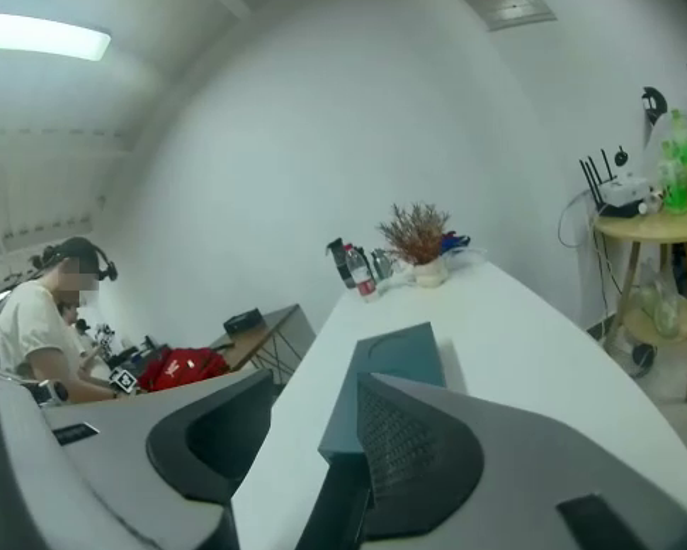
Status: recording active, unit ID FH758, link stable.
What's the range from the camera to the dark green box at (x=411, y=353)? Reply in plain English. The camera is 0.36 metres from the dark green box at (x=411, y=353).
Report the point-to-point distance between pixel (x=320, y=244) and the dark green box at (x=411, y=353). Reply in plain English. 1.13 metres or so.
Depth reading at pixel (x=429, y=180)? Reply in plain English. That's 1.15 metres.
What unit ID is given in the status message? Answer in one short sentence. The unit ID is FH758.
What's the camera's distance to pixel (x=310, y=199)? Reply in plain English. It's roughly 1.33 metres from the lens.
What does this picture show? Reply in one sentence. A wide-angle view from a gripper over a white table in a white-walled room, with a dark teal box, a bottle and a pot of dried flowers on the table and people working off to the left.
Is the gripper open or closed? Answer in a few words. It is open.
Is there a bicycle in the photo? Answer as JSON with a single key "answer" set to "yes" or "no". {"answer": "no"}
